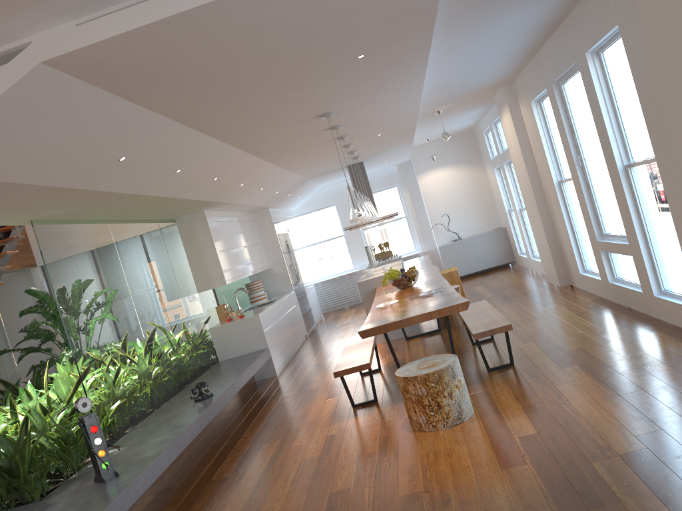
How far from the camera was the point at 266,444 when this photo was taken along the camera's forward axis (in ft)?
15.8

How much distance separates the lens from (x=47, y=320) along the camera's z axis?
738cm

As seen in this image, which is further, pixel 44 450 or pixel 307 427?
pixel 307 427

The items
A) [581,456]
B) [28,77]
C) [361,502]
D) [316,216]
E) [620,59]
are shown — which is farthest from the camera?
[316,216]

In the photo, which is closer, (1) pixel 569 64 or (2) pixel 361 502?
(2) pixel 361 502

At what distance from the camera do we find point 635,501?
2.54 m

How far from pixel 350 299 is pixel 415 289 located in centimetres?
642

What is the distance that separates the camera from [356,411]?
4983 mm

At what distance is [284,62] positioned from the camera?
3.47 metres

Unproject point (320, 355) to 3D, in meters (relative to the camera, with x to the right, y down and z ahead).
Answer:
(-0.27, 1.34, 7.92)

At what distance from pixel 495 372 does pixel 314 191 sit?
7.37 meters

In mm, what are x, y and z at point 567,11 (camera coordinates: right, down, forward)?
(1890, -2034, 4923)

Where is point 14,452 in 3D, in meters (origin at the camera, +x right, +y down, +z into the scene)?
(-2.14, 1.29, 3.87)

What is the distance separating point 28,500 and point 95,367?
114cm

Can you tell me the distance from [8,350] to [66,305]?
2.96 meters

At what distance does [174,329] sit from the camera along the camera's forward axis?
21.4ft

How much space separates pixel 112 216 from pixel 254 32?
11.1 ft

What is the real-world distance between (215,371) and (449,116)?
16.4 feet

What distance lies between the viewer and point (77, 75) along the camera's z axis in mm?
2753

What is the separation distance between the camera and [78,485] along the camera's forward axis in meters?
3.92

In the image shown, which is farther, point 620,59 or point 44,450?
point 620,59

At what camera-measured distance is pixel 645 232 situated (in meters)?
4.94

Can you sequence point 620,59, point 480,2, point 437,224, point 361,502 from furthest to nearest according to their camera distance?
point 437,224, point 620,59, point 480,2, point 361,502
